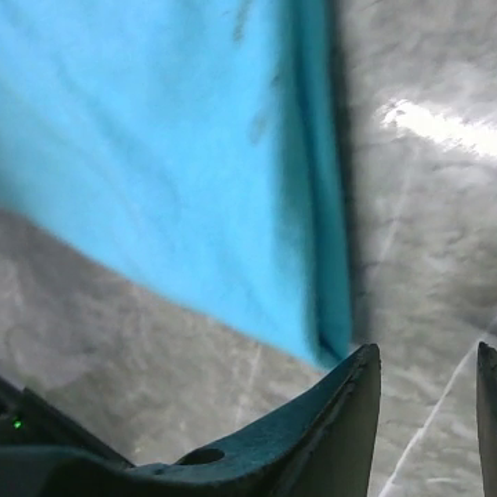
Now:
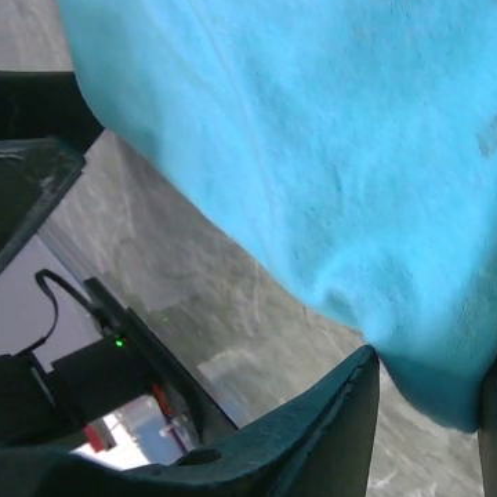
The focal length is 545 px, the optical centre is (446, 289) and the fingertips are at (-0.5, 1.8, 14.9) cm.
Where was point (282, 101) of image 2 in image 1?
[127, 140]
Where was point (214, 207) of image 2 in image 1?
[90, 244]
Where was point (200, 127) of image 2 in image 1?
[68, 179]
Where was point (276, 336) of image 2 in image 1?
[166, 360]
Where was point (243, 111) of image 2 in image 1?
[99, 155]
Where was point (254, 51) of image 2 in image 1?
[104, 107]
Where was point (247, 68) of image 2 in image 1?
[100, 120]
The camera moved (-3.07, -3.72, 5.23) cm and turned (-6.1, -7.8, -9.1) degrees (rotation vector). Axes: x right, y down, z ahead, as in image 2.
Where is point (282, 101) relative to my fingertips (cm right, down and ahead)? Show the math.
In image 1: (127, 140)
Lens distortion: small
With the camera's turn undone = (127, 140) rotated by (6.1, 7.8, 9.1) degrees = (240, 45)
Parallax in y = 45 - 101 = -56 px
Pixels from centre = 45 - 289 = -244 px
Depth = (focal length · move down - pixels from centre · move ahead) / parallax = (545 · (-3.72) - (-244) · 5.23) / (-56) = (-2027.4 - (-1276.12)) / (-56) = -751.28 / (-56) = 13.4 cm
Right of the camera = (x - centre x) · depth / focal length = (282 - 446) · 13.4 / 545 = -4.0 cm
Down from the camera = (y - centre y) · depth / focal length = (101 - 289) · 13.4 / 545 = -4.6 cm
Offset = (right, down, depth) - fingertips = (-4.0, -4.6, 13.4) - (-0.5, 1.8, 14.9) = (-3.5, -6.4, -1.5) cm
Would closing now pinch that exact spot? no
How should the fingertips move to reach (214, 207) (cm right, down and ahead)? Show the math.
In image 1: (90, 244)
Lens distortion: small
With the camera's turn undone = (90, 244) rotated by (6.1, 7.8, 9.1) degrees = (197, 143)
Parallax in y = 143 - 207 = -64 px
Pixels from centre = 143 - 289 = -146 px
Depth = (focal length · move down - pixels from centre · move ahead) / parallax = (545 · (-3.72) - (-146) · 5.23) / (-64) = (-2027.4 - (-763.58)) / (-64) = -1263.82 / (-64) = 19.7 cm
Right of the camera = (x - centre x) · depth / focal length = (214 - 446) · 19.7 / 545 = -8.4 cm
Down from the camera = (y - centre y) · depth / focal length = (207 - 289) · 19.7 / 545 = -3.0 cm
Offset = (right, down, depth) - fingertips = (-8.4, -3.0, 19.7) - (-0.5, 1.8, 14.9) = (-7.9, -4.8, 4.8) cm
Would closing now pinch that exact spot? no
